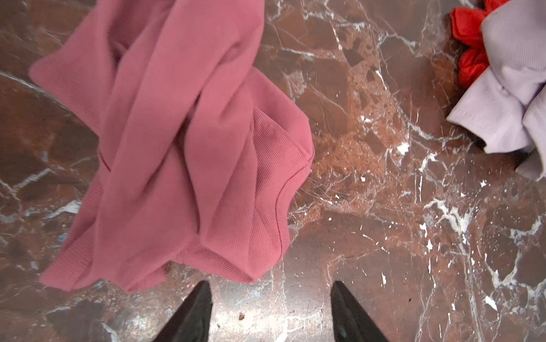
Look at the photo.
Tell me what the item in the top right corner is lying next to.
The pale lilac cloth is next to a bright red piece of fabric.

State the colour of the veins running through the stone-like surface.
The veins are whitish.

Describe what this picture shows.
Crumpled pieces of fabric lie on a glossy, veined marble-like surface, with two dark gripper fingers at the bottom edge.

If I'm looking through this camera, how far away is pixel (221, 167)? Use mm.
161

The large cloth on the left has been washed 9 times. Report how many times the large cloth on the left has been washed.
It has been washed 9 times.

